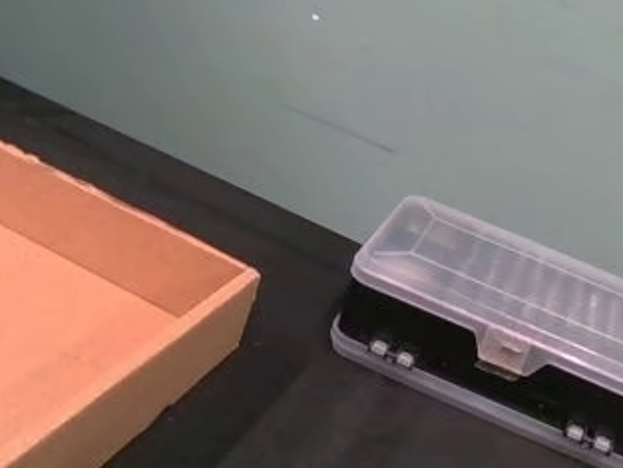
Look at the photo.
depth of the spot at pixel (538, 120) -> 649 millimeters.
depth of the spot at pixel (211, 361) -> 323 millimeters.
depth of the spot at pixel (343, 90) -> 721 millimeters.
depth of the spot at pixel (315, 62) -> 723 millimeters.
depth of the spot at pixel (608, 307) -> 360 millimeters.
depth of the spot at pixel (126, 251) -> 357 millimeters.
